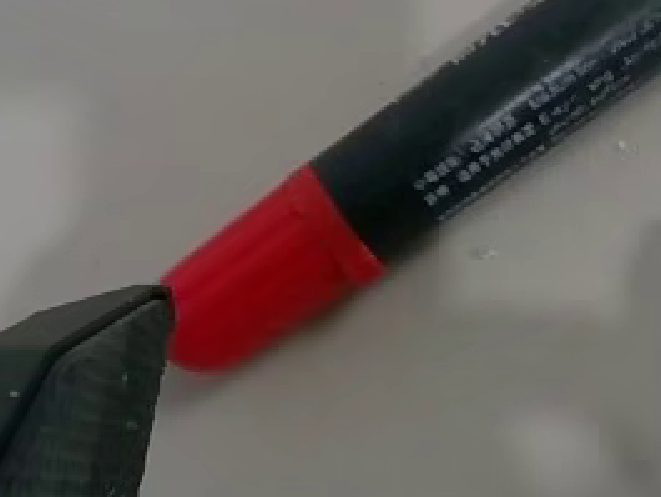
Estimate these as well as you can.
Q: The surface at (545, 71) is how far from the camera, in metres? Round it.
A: 0.13
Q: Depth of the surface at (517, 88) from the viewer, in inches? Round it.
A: 5
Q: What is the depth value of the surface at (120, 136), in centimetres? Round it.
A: 17
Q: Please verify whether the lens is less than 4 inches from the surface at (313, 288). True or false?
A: false
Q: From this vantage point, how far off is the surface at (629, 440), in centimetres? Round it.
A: 13
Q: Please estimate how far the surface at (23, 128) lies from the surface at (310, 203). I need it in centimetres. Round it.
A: 6
